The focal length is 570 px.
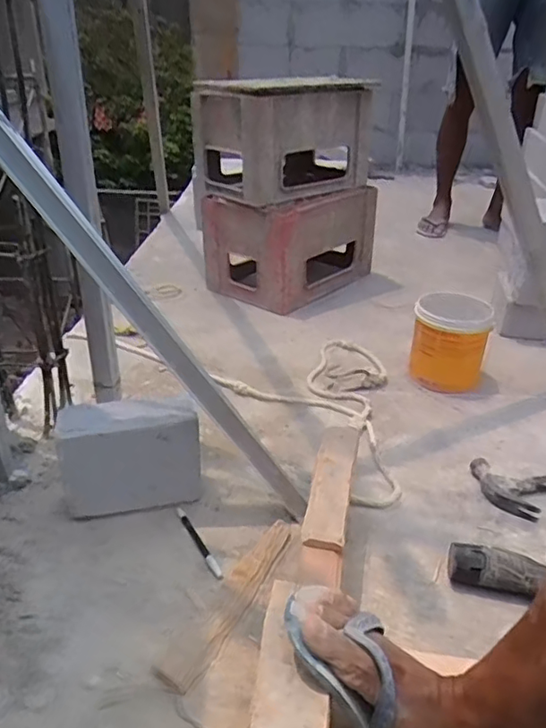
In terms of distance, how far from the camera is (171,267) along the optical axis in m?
1.99

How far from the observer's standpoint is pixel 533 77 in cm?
206.7

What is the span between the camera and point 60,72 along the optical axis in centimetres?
79.6

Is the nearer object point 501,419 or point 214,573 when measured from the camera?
point 214,573

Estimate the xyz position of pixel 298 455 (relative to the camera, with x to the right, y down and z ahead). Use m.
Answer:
(0.045, 0.160, 1.001)

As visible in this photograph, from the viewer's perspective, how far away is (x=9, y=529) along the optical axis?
85.2 cm

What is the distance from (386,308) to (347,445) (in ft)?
2.70

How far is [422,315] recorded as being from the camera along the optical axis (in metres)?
1.16

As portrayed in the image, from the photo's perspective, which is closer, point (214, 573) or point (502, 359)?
point (214, 573)

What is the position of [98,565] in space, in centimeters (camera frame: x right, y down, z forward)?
(-24.1, 27.9, 79.3)

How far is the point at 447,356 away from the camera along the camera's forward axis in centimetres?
116.4

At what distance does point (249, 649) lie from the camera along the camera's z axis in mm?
685

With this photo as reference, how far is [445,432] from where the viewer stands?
1.09 meters

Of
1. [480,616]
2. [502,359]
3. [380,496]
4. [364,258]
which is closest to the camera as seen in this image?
[480,616]

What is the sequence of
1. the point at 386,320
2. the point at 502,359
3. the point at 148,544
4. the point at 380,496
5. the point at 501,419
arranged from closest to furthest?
1. the point at 148,544
2. the point at 380,496
3. the point at 501,419
4. the point at 502,359
5. the point at 386,320

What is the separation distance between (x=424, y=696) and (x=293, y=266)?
3.815 ft

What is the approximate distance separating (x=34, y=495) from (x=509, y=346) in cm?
110.1

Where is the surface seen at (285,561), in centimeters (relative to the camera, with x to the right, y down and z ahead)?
(1.7, 27.8, 80.7)

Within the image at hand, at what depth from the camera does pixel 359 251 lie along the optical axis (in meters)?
1.79

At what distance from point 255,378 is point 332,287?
0.55m

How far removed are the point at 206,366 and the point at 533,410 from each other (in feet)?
2.27

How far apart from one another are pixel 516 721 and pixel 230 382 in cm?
83.5

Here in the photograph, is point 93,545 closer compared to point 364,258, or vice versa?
point 93,545
